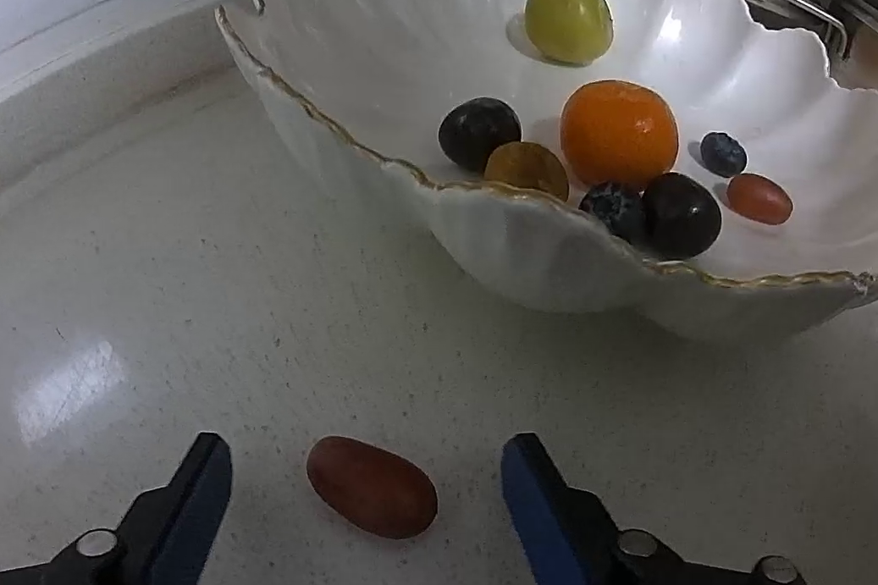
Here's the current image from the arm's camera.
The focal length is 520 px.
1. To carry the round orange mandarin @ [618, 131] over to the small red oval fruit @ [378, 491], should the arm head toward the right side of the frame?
no
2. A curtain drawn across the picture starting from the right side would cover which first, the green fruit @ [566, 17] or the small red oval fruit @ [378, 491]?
the green fruit
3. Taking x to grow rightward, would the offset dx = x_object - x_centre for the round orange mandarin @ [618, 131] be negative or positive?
positive
